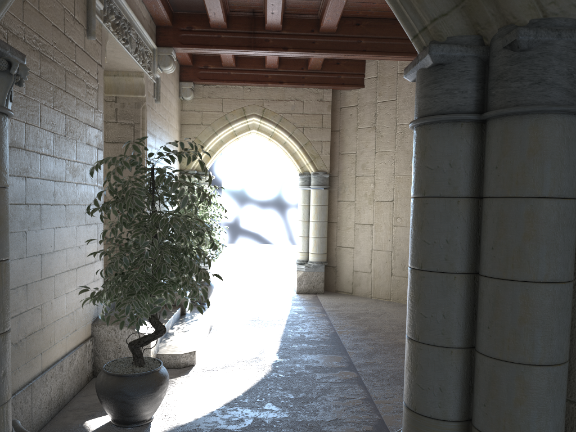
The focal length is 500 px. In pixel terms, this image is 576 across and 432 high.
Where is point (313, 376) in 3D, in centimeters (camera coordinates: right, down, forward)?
(19, 102, 369)

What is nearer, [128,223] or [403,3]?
[403,3]

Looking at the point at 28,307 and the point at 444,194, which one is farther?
the point at 28,307

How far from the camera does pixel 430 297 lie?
1.56m

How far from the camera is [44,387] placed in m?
2.75

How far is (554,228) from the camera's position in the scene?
136 centimetres

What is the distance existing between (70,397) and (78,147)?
159 centimetres

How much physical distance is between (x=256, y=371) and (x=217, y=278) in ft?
16.0

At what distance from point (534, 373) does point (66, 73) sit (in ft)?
9.62

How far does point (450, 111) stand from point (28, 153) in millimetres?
2099

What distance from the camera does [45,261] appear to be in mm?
2779

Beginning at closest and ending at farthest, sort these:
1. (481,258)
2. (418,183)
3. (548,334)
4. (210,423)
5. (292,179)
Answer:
1. (548,334)
2. (481,258)
3. (418,183)
4. (210,423)
5. (292,179)

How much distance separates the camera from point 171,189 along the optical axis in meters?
2.60

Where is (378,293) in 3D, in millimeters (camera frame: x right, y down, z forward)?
(1259, 758, 6907)

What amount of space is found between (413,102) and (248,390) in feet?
15.0

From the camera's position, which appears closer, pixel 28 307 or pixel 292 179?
pixel 28 307

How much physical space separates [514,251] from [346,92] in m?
6.17

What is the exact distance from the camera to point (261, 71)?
6879 mm

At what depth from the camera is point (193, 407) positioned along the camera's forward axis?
3073 mm

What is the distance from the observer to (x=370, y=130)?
272 inches

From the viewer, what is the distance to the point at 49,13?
9.06ft

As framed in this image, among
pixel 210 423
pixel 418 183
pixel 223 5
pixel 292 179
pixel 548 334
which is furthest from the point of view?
pixel 292 179

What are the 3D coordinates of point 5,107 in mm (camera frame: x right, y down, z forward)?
(-878, -409, 1551)
